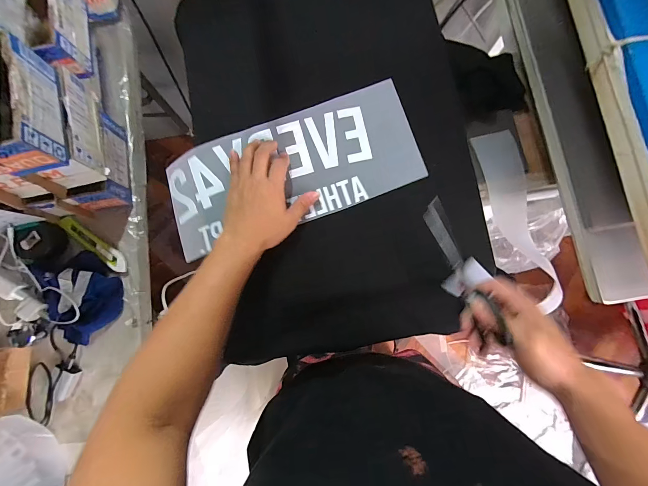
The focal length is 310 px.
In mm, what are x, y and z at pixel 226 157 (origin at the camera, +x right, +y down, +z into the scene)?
(-146, -127, 457)

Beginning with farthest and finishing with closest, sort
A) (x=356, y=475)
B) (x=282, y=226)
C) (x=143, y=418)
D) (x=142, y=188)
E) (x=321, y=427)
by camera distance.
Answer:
(x=142, y=188) → (x=282, y=226) → (x=321, y=427) → (x=143, y=418) → (x=356, y=475)

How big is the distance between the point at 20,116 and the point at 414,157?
50.0 centimetres

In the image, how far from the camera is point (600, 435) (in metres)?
0.282

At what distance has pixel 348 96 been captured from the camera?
465 millimetres

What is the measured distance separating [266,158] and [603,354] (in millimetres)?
1677

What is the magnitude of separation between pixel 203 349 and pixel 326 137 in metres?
0.329

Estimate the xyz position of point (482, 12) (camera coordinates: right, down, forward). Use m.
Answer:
(0.488, -0.710, 0.947)

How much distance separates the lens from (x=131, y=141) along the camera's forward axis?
0.616 meters

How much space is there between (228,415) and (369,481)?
0.545 metres

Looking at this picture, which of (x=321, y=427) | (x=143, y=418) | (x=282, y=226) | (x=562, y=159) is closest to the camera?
(x=143, y=418)

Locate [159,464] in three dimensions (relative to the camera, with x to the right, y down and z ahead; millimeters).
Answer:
(-123, 166, 231)

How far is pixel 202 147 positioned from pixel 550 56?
1.861 feet

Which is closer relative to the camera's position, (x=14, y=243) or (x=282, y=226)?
(x=282, y=226)

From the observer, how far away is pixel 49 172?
461 millimetres

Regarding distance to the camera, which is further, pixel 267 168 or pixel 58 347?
pixel 58 347

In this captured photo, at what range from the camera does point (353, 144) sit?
45.9cm

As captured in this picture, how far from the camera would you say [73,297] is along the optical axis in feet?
1.722

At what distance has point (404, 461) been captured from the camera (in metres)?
0.235

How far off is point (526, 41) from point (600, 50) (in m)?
0.165

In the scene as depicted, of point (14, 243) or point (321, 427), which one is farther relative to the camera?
point (14, 243)

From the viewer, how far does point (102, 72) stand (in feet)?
2.074

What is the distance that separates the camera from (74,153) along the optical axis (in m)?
0.441
